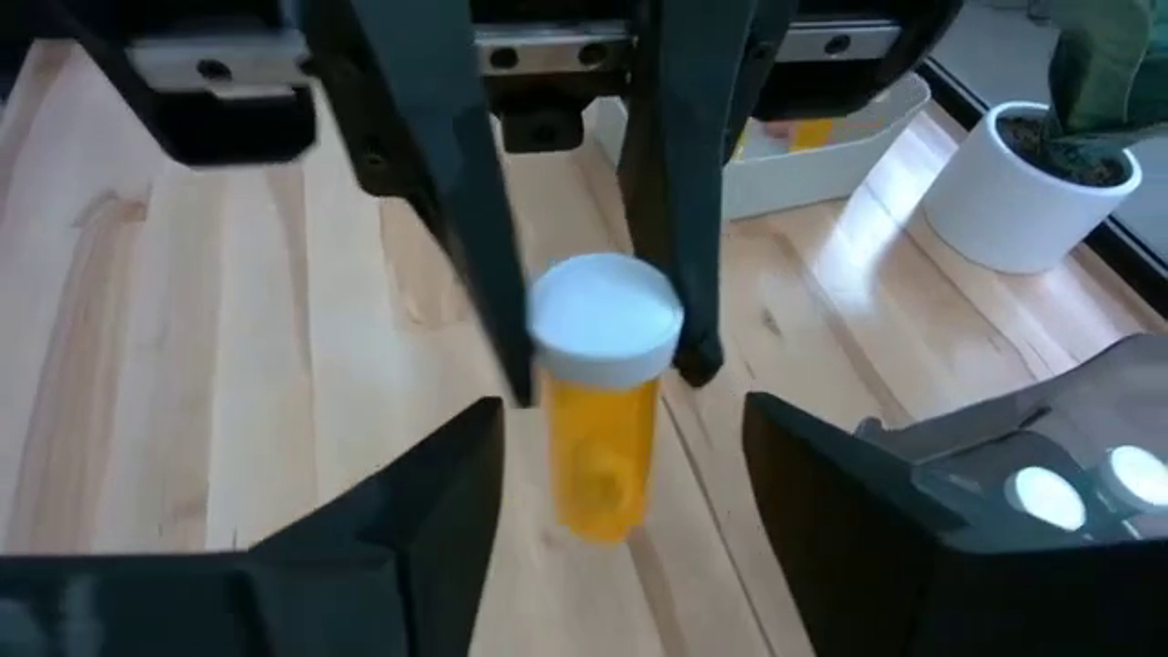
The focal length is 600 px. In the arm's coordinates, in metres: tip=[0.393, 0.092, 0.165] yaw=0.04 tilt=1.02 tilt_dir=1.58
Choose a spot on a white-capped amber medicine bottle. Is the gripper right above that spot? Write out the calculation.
White-capped amber medicine bottle: at (606, 307)
Spot straight below the gripper: (636, 426)
Error right in the image ≈ -0.008 m
Error up in the image ≈ 0.008 m
Image right, in the arm's axes = (cos(yaw), sin(yaw)) = (cos(0.04), sin(0.04)) = (0.999, 0.040)
Image up, in the arm's axes = (-sin(yaw), cos(yaw)) = (-0.040, 0.999)
Move = error right * image right + error up * image up = -0.008 * (0.999, 0.040) + 0.008 * (-0.040, 0.999) = (-0.008, 0.008) m
Target = tip + move = (0.393, 0.092) + (-0.008, 0.008) = (0.385, 0.100) m
Distance to move = sqrt((-0.008)^2 + 0.008^2) = 0.011 m
Lined up (within 0.02 m)? 0.011 < 0.02, so yes
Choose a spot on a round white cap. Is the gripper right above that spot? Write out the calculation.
Round white cap: at (1041, 493)
Spot straight below the gripper: (636, 426)
Error right in the image ≈ 0.179 m
Error up in the image ≈ 0.038 m, ignoring height (the point only appears below the landing spot because of the viewpoint)
Image right, in the arm's axes = (cos(yaw), sin(yaw)) = (cos(0.04), sin(0.04)) = (0.999, 0.040)
Image up, in the arm's axes = (-sin(yaw), cos(yaw)) = (-0.040, 0.999)
Move = error right * image right + error up * image up = 0.179 * (0.999, 0.040) + 0.038 * (-0.040, 0.999) = (0.177, 0.045) m
Target = tip + move = (0.393, 0.092) + (0.177, 0.045) = (0.570, 0.137) m
Distance to move = sqrt(0.177^2 + 0.045^2) = 0.183 m
Lined up (within 0.02 m)? 0.183 >= 0.02, so no
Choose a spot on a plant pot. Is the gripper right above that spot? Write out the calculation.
Plant pot: at (1011, 216)
Spot straight below the gripper: (636, 426)
Error right in the image ≈ 0.274 m
Error up in the image ≈ 0.234 m
Image right, in the arm's axes = (cos(yaw), sin(yaw)) = (cos(0.04), sin(0.04)) = (0.999, 0.040)
Image up, in the arm's axes = (-sin(yaw), cos(yaw)) = (-0.040, 0.999)
Move = error right * image right + error up * image up = 0.274 * (0.999, 0.040) + 0.234 * (-0.040, 0.999) = (0.264, 0.245) m
Target = tip + move = (0.393, 0.092) + (0.264, 0.245) = (0.657, 0.337) m
Distance to move = sqrt(0.264^2 + 0.245^2) = 0.360 m
Lined up (within 0.02 m)? 0.360 >= 0.02, so no
